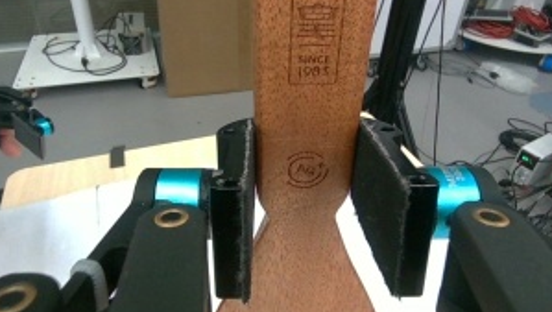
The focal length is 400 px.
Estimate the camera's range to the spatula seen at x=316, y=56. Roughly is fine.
0.09 meters
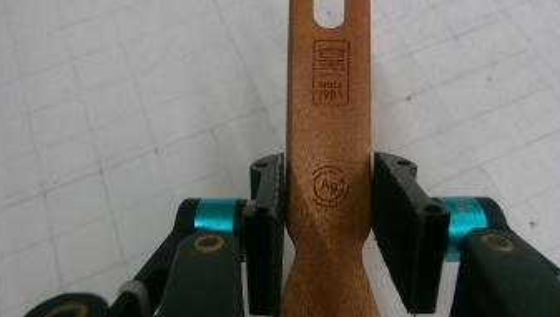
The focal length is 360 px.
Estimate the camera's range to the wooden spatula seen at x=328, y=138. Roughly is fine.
0.09 meters
